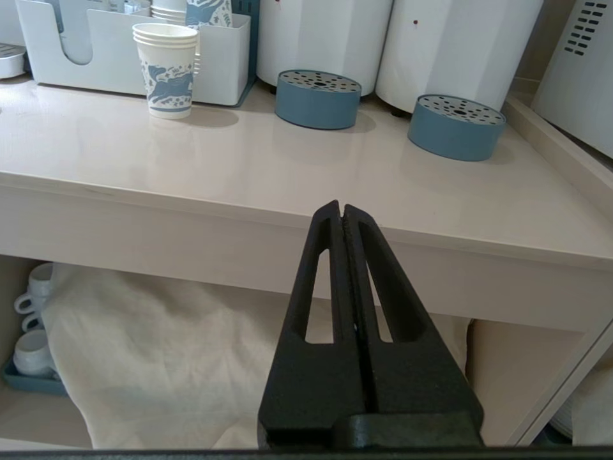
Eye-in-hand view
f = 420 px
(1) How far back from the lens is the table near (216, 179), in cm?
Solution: Roughly 41.5 cm.
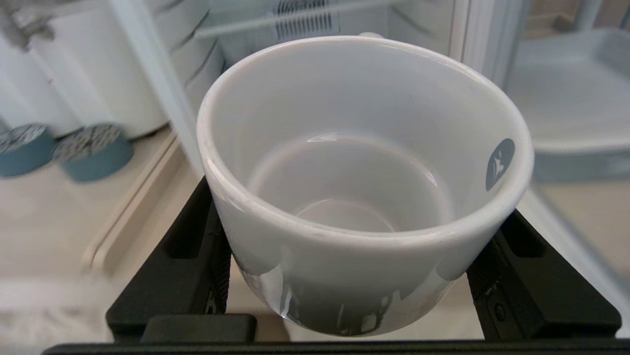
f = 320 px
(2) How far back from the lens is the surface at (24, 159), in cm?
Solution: Roughly 60.4 cm.
